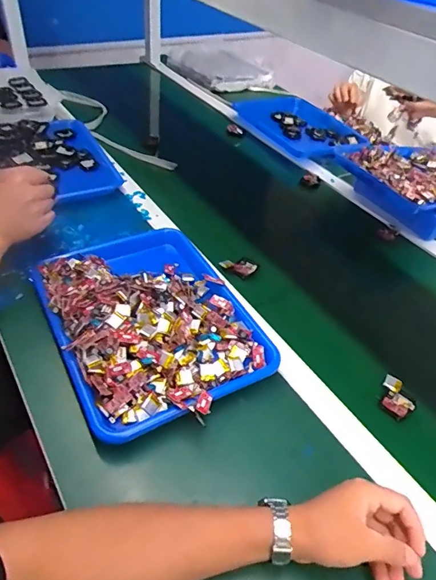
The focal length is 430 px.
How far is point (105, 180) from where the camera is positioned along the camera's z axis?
861 millimetres

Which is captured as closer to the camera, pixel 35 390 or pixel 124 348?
pixel 124 348

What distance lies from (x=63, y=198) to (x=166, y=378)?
1.458 ft

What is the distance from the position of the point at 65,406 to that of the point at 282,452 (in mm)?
476

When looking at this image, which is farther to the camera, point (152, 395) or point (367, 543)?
point (152, 395)

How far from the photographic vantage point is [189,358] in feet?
1.781

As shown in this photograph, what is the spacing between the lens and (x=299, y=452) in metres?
0.534

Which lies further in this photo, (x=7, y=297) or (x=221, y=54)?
(x=221, y=54)

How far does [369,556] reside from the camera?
1.210ft

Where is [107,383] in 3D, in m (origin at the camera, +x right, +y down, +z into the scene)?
(-0.130, 0.110, 0.503)

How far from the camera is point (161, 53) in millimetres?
1387

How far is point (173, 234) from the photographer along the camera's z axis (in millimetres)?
719

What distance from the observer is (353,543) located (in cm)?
37.2

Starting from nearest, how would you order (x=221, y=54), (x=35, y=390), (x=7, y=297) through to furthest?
(x=7, y=297) < (x=35, y=390) < (x=221, y=54)

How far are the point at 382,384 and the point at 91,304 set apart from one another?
1.305 feet

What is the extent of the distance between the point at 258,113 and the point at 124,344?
2.897 ft

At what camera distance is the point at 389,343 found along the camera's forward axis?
28.69 inches

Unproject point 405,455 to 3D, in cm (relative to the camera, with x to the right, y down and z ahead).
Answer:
(22.6, 20.0, 51.7)

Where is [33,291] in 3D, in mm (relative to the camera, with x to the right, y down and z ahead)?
(-267, 2, 619)

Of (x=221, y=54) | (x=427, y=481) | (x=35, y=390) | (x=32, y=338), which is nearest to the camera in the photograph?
(x=427, y=481)

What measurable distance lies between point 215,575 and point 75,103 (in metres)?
1.095

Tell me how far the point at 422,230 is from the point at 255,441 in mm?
524

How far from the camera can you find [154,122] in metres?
1.521
